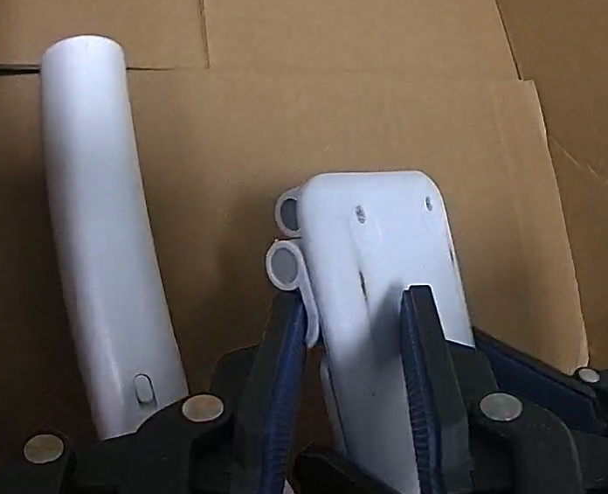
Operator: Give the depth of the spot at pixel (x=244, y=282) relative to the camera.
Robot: Estimated at 174mm.
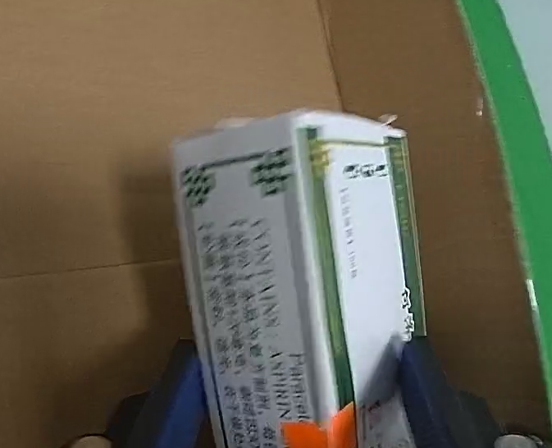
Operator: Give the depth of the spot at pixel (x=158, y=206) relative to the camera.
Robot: Estimated at 170mm.
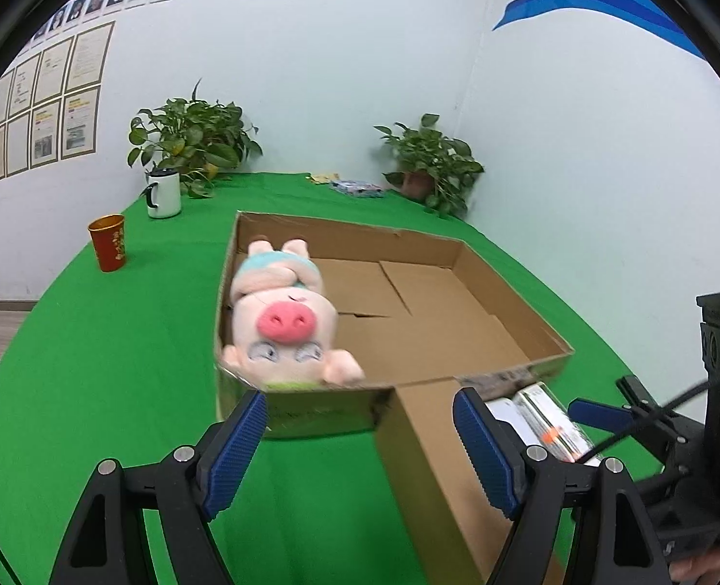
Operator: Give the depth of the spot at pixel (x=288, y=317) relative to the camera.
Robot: Estimated at 222mm.
